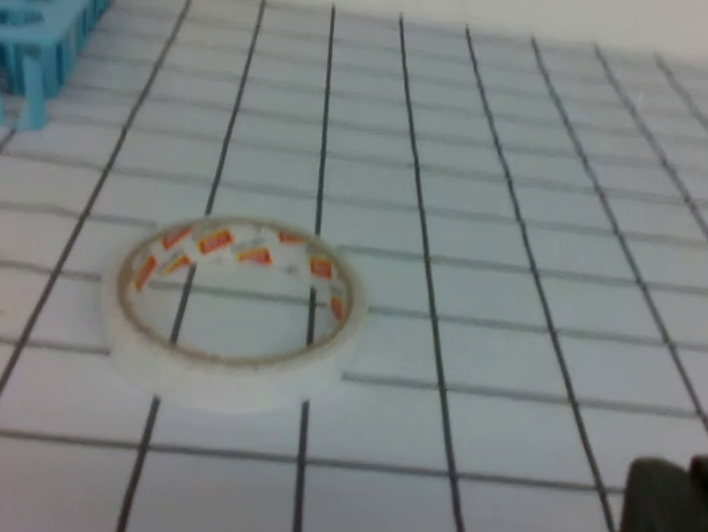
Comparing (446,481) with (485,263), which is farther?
(485,263)

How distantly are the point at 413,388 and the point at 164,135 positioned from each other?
0.667 ft

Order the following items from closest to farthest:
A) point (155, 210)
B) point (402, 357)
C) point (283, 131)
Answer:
point (402, 357) → point (155, 210) → point (283, 131)

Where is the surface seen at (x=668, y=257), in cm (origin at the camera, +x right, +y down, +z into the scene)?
(16.0, -0.4, 41.3)

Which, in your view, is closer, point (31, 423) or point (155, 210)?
point (31, 423)

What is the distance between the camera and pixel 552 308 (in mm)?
363

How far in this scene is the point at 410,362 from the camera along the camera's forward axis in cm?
31.8

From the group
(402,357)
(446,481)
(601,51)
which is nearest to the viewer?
(446,481)

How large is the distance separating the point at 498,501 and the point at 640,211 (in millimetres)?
234

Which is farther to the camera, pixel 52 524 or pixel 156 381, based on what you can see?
pixel 156 381

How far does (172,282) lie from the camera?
0.333m

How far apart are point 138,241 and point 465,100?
0.269 meters

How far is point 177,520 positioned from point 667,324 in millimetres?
237

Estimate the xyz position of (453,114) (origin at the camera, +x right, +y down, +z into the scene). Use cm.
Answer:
(6.2, -9.4, 50.4)

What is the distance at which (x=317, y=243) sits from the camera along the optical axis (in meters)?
0.341

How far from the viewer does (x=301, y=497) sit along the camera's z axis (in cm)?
25.9

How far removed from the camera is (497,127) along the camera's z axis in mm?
500

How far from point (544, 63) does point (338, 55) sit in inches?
6.19

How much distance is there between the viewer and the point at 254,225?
1.140 ft

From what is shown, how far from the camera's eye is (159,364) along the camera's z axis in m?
0.275

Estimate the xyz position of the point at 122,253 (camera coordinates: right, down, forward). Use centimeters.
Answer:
(-9.1, -0.5, 31.7)

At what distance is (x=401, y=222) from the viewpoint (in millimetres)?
397

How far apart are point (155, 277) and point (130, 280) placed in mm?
22
